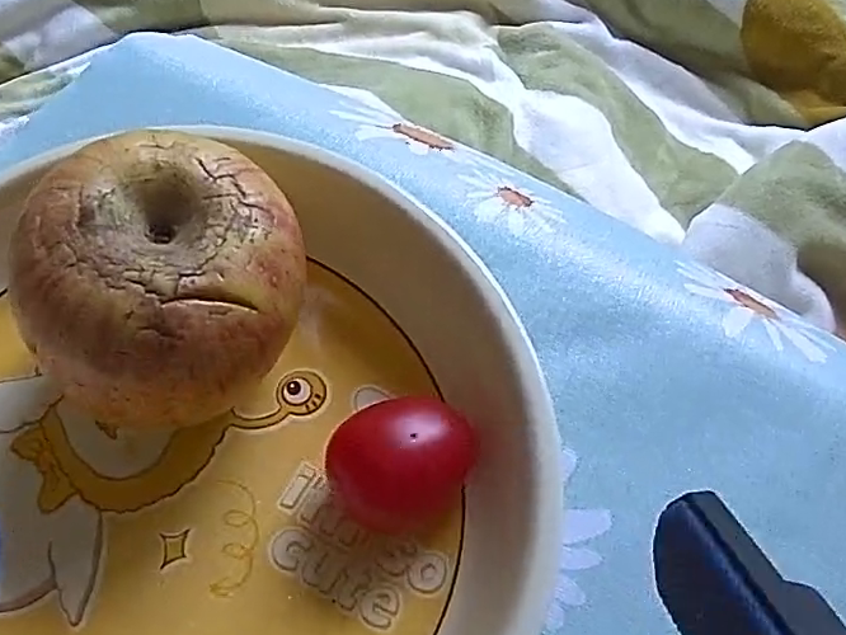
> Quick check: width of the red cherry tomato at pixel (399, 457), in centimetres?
About 3 centimetres, judging by the image.
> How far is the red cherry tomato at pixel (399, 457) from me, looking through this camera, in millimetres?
Close to 168 millimetres.
